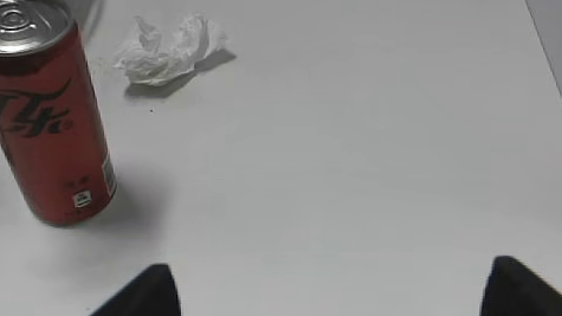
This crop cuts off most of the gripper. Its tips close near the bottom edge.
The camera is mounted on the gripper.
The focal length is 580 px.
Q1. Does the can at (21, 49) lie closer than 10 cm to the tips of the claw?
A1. No.

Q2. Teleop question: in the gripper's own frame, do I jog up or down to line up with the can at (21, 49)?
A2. Up.

